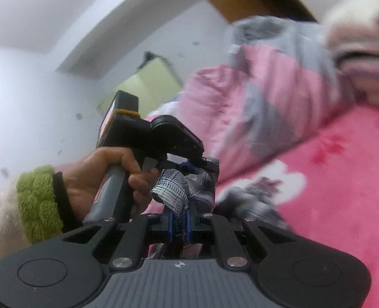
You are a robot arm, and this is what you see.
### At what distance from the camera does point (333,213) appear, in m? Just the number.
0.18

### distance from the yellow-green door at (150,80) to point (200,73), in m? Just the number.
1.68

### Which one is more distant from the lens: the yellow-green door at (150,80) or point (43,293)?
yellow-green door at (150,80)

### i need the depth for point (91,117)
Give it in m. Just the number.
2.14

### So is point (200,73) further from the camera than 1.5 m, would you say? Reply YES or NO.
NO

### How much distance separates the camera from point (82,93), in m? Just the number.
2.20

